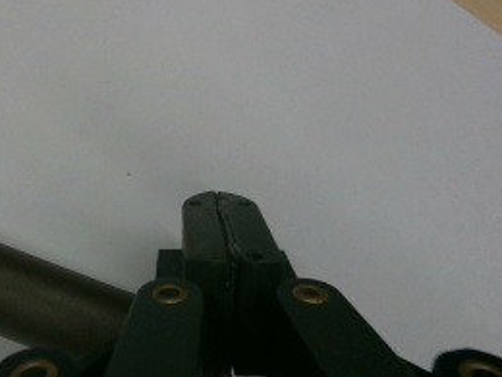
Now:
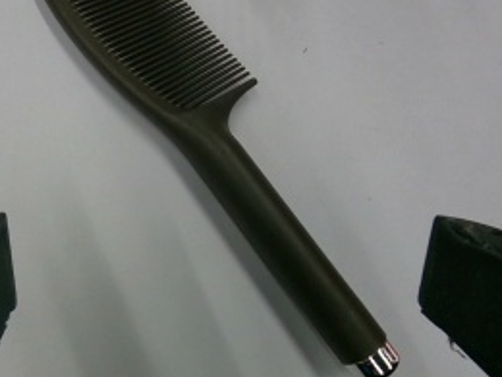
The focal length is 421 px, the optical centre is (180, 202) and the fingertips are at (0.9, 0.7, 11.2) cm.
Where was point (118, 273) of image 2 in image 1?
out of view
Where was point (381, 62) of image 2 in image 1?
[86, 1]
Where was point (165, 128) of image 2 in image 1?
out of view
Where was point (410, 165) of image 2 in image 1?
[171, 108]
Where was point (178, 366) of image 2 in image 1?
out of view
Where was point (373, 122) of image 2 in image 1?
[99, 75]
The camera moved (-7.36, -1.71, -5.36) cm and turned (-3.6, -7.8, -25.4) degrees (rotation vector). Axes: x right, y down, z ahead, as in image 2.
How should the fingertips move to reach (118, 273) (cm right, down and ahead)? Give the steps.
Same point in image 1: out of view, so can't triangulate
Depth ~ 14.7 cm
Right of the camera = (x - centre x) * depth / focal length = (118 - 180) * 14.7 / 421 = -2.2 cm
Down from the camera = (y - centre y) * depth / focal length = (273 - 202) * 14.7 / 421 = 2.5 cm
From the fingertips = (right, down, depth) - fingertips = (-2.2, 2.5, 14.7) - (0.9, 0.7, 11.2) = (-3.1, 1.8, 3.5) cm
Would the fingertips close on that exact spot? no
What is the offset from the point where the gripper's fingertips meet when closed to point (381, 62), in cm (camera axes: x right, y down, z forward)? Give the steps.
Same point in image 1: (86, 1)
Lens distortion: small
Without the rotation = (86, 1) rotated by (3.6, 7.8, 25.4) degrees = (244, -40)
Parallax in x = 244 - 381 = -137 px
Pixels from centre = 244 - 180 = 64 px
Depth = (focal length * move right - pixels from centre * move ahead) / parallax = (421 * (-7.36) - 64 * (-5.36)) / (-137) = (-3098.56 - (-343.04)) / (-137) = -2755.52 / (-137) = 20.1 cm
Right of the camera = (x - centre x) * depth / focal length = (381 - 180) * 20.1 / 421 = 9.6 cm
Down from the camera = (y - centre y) * depth / focal length = (62 - 202) * 20.1 / 421 = -6.7 cm
From the fingertips = (right, down, depth) - fingertips = (9.6, -6.7, 20.1) - (0.9, 0.7, 11.2) = (8.7, -7.4, 8.9) cm
Would the fingertips close on that exact spot? no
